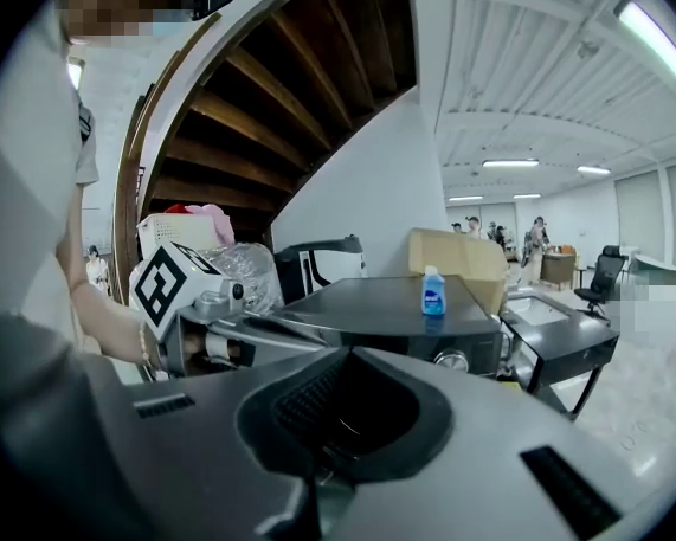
The estimated depth of the surface at <326, 336> from the camera is 0.374 m.
In this photo, of the surface at <386, 208> and the surface at <490, 369>, the more distant one is the surface at <386, 208>.
Looking through the camera, the surface at <471, 261> is about 0.778 m away.
The surface at <355, 242> and the surface at <326, 336> sit about 0.977 m from each other.
In the real scene, the surface at <446, 255> and the surface at <471, 261> are separated by 0.138 m, point to point.
The surface at <430, 252> is at a depth of 0.843 m.
